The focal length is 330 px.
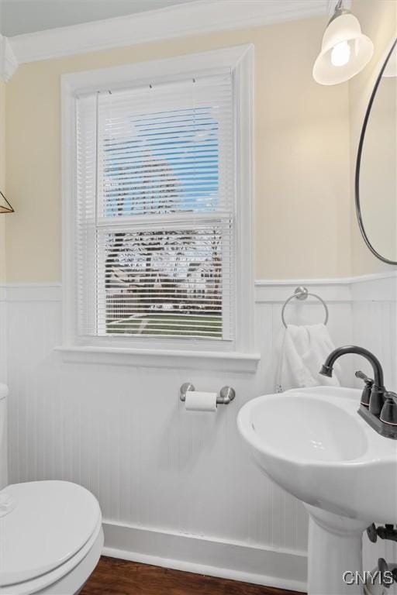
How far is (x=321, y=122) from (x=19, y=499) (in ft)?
5.88

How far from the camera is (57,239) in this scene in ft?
5.10

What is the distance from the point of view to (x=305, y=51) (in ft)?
4.29

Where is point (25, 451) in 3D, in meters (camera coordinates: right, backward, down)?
(-0.83, -1.59, 0.74)

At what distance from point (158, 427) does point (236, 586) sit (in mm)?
670

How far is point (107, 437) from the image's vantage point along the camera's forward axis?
4.90 ft

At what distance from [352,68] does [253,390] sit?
1.16m

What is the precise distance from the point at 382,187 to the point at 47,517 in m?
1.46

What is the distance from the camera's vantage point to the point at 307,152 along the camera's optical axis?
1.31 m

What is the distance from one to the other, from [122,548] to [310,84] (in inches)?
82.4

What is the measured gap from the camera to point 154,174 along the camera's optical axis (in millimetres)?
1488

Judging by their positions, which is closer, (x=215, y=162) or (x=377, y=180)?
(x=377, y=180)

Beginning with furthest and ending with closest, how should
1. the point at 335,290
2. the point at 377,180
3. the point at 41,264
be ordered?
the point at 41,264
the point at 335,290
the point at 377,180

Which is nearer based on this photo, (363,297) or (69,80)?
(363,297)

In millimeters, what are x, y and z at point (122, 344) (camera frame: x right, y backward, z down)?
(-344, -1511, 213)

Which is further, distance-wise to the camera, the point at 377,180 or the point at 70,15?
the point at 70,15

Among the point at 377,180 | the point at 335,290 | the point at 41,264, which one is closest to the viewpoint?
the point at 377,180

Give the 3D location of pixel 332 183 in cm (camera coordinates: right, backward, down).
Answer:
(52, -130, -45)

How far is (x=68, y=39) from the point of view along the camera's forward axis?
1522mm

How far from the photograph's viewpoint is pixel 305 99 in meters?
1.31

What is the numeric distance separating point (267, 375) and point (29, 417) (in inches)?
45.1

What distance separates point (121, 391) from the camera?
1.48 metres

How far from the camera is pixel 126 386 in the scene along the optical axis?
147 cm
